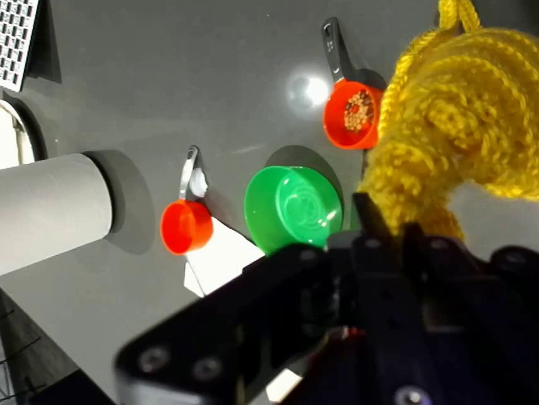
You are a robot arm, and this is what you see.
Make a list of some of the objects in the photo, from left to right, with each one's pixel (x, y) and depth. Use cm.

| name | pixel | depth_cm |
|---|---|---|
| orange measuring cup | [185, 225] | 66.4 |
| white paper | [223, 258] | 66.2 |
| green bowl | [284, 206] | 56.3 |
| orange measuring cup | [349, 81] | 43.7 |

